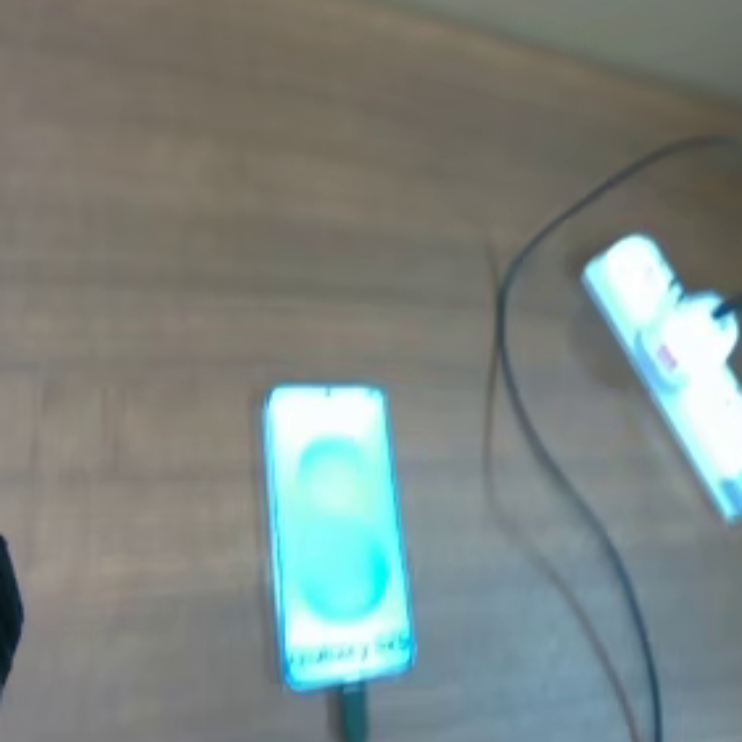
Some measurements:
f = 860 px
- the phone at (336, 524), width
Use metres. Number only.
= 0.070
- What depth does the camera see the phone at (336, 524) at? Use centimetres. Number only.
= 44.3
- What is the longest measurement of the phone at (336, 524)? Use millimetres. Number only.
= 149
